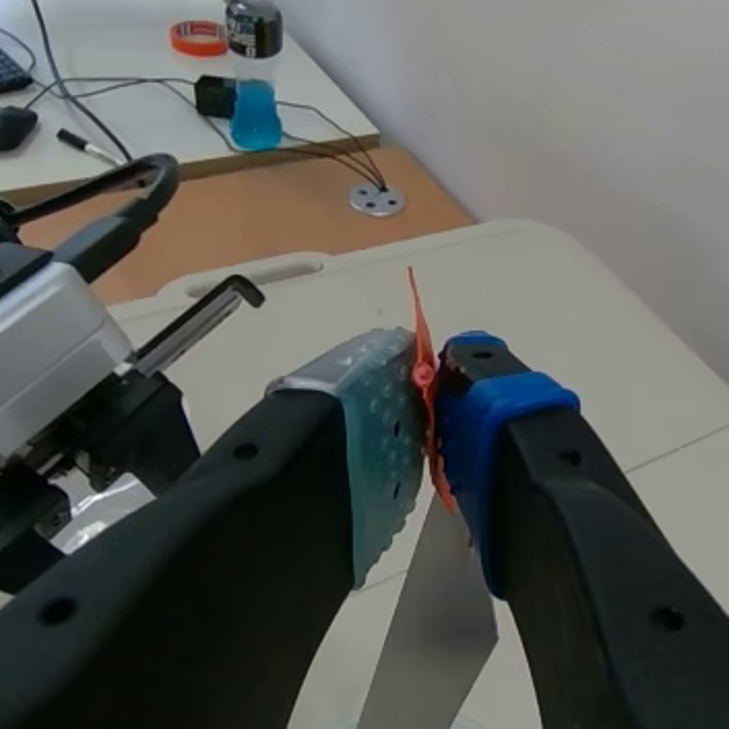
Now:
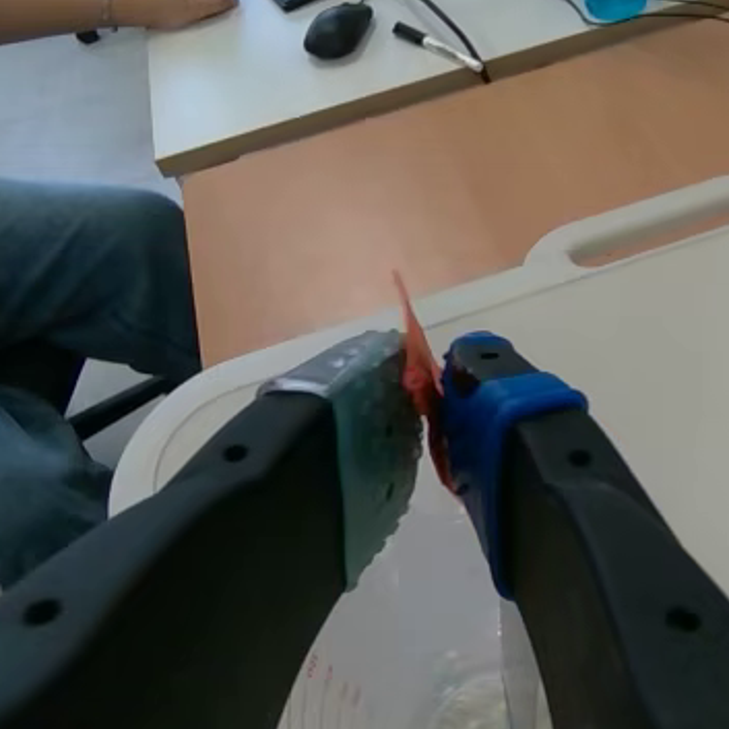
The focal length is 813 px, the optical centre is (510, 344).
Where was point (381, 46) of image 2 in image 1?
[44, 146]
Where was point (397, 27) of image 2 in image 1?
[61, 133]
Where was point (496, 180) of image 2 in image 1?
[145, 263]
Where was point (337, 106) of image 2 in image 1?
out of view
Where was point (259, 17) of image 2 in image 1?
out of view
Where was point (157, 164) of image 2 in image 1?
out of view
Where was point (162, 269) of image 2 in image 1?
out of view
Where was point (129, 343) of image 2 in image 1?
out of view
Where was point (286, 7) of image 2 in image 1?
out of view
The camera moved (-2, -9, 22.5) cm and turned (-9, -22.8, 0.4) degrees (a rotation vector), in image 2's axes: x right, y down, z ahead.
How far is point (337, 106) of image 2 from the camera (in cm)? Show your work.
Same point in image 1: out of view, so can't triangulate
Estimated depth ≈ 83.6 cm
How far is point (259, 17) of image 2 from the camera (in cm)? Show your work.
Same point in image 1: out of view, so can't triangulate
Estimated depth ≈ 96.5 cm
